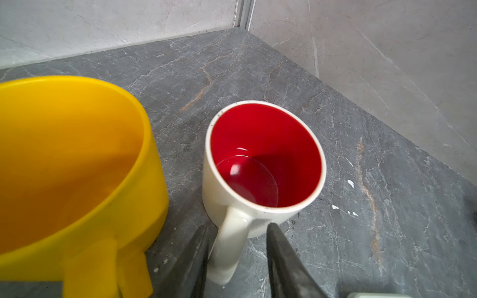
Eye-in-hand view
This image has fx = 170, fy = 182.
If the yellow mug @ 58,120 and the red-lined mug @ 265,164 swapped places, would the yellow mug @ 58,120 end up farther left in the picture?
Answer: no
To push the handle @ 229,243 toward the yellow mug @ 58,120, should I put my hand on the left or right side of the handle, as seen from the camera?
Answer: right
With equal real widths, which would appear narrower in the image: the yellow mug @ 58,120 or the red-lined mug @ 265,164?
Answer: the red-lined mug
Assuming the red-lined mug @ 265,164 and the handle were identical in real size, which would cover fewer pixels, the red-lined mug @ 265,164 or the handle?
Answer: the red-lined mug
